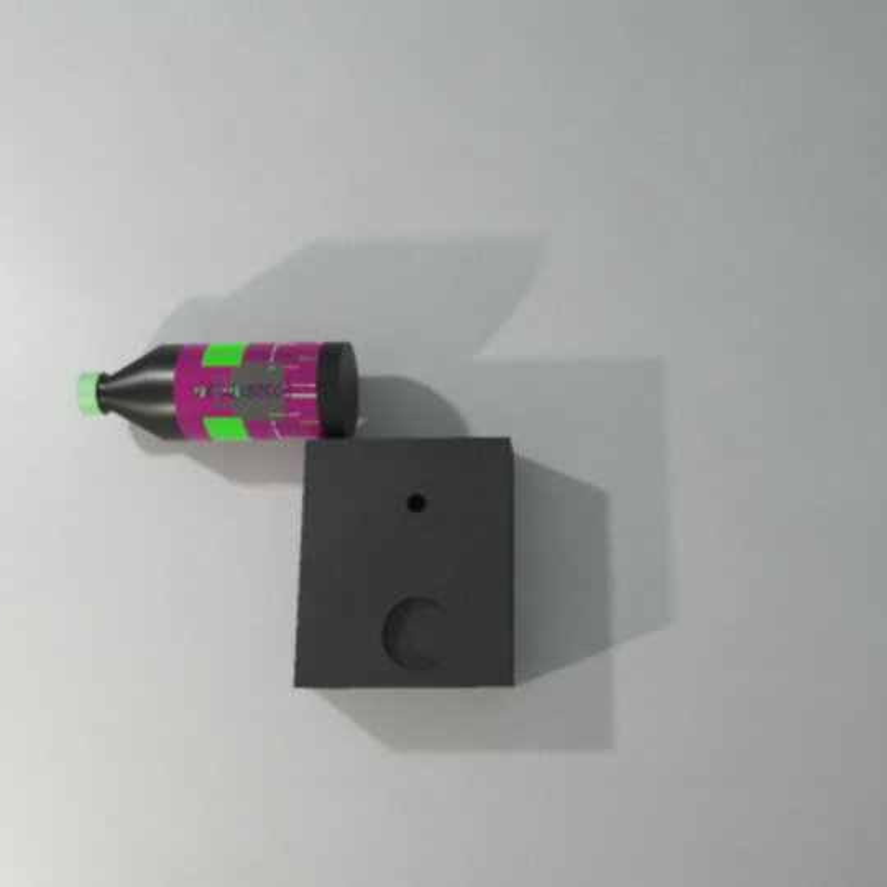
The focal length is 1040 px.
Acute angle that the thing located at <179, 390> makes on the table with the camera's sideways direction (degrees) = 1
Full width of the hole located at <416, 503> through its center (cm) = 1.3
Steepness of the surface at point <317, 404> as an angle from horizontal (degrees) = 34
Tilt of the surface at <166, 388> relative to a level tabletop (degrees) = 12
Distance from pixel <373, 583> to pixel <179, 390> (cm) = 17.8
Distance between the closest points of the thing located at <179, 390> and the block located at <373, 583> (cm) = 0.4
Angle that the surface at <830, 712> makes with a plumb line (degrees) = 90
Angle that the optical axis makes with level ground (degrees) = 75
